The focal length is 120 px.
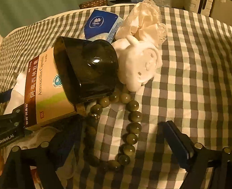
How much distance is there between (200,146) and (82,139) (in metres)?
0.11

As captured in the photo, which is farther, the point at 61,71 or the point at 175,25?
the point at 175,25

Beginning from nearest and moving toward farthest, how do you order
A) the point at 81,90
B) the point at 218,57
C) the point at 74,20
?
1. the point at 81,90
2. the point at 218,57
3. the point at 74,20

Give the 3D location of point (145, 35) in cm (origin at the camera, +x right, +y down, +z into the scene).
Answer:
(3.1, -6.3, 11.1)

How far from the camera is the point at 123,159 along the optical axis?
0.326ft

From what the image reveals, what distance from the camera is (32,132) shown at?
10.4 centimetres

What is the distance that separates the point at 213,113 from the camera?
9.7 cm

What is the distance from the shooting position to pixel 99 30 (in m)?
0.13

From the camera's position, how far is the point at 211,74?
114mm

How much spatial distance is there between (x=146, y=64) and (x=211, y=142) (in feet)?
0.36

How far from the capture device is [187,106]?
109mm

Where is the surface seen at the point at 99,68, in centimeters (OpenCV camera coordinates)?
(-1.5, -2.3, 10.0)

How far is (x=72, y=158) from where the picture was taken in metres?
0.10

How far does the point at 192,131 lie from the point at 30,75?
203mm

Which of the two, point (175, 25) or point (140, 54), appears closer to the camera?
point (140, 54)

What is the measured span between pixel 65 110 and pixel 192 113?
0.419 ft

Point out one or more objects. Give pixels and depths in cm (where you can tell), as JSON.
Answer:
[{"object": "dark cup", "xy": [89, 67], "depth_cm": 9.6}, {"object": "medicine box", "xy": [50, 92], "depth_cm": 10.6}, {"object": "green bead bracelet", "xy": [128, 132]}]

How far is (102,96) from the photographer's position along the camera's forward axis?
4.38 inches
